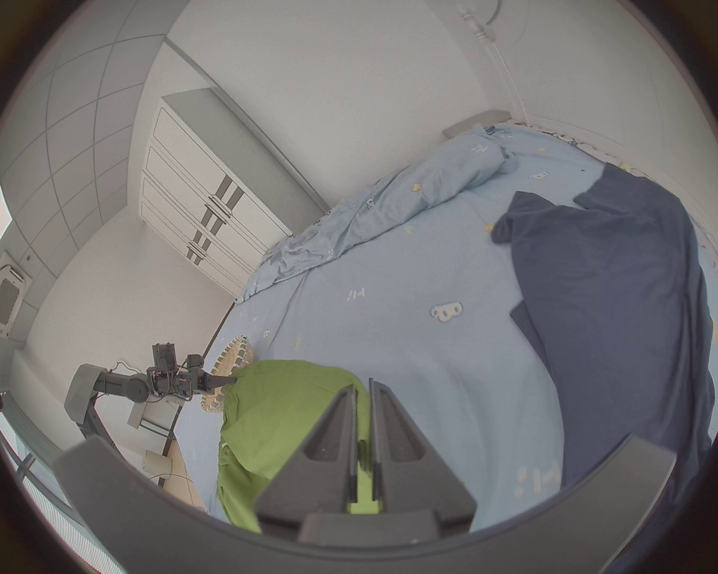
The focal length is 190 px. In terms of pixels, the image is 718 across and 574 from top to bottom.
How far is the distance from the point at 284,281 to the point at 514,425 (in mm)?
902

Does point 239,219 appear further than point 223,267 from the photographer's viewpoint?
No

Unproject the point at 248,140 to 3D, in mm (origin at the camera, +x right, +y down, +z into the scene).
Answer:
(-871, -1167, 1182)

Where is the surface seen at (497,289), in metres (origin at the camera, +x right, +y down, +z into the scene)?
(0.212, 0.004, 0.257)

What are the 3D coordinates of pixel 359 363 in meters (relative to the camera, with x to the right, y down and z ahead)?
(0.003, 0.135, 0.331)

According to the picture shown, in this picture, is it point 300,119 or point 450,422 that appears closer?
point 450,422

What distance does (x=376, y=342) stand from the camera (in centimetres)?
34.0

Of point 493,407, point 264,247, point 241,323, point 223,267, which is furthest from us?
point 223,267

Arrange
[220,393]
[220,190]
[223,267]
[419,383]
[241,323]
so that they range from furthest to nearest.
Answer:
[223,267], [220,190], [241,323], [220,393], [419,383]

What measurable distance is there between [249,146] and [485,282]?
1.77m

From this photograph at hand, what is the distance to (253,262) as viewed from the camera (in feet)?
5.57

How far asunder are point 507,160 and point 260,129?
68.50 inches

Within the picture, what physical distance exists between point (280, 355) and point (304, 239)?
0.63m

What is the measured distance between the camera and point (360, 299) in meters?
0.45

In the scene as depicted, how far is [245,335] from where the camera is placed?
2.533 ft

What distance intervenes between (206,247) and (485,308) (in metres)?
2.27

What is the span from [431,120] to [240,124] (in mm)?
1481

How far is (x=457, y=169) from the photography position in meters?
0.45

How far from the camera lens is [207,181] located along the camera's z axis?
1.09 metres

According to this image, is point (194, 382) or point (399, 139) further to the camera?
point (399, 139)

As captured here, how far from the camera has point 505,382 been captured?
17.9 cm

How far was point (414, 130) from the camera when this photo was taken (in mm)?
1106

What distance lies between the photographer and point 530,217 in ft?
0.78
